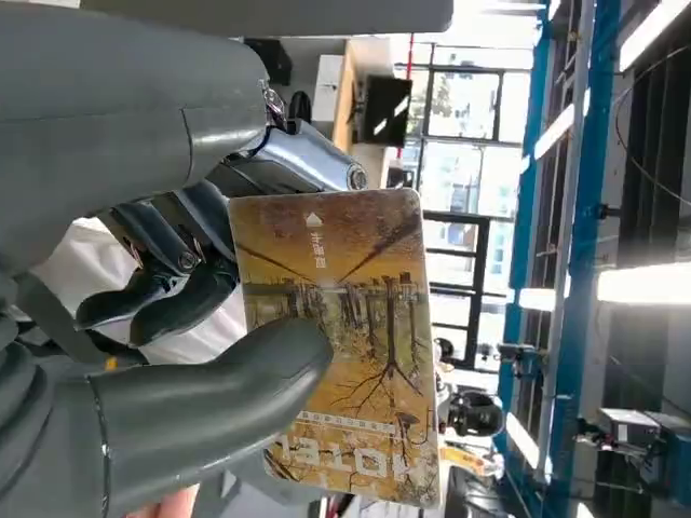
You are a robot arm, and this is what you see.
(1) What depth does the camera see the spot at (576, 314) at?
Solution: 3110 mm, roughly.
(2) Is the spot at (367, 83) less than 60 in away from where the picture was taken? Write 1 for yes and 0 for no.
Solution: 0
